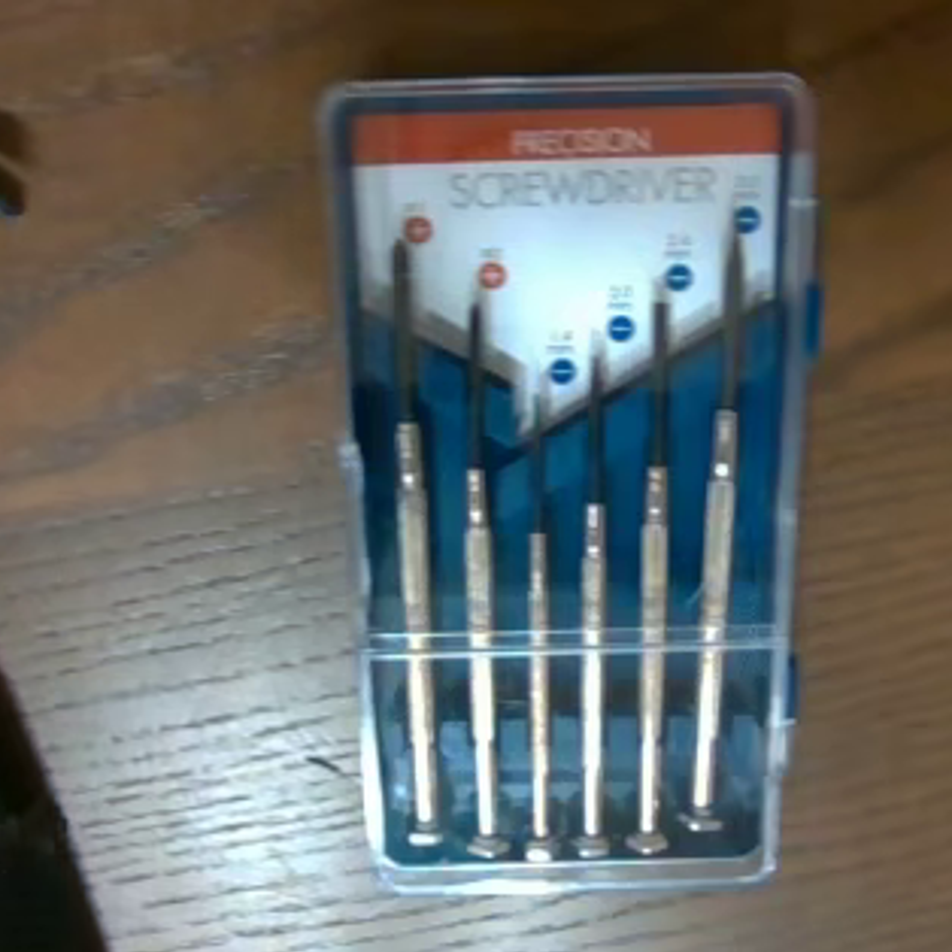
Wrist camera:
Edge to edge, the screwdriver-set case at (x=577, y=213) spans 7.0 cm.
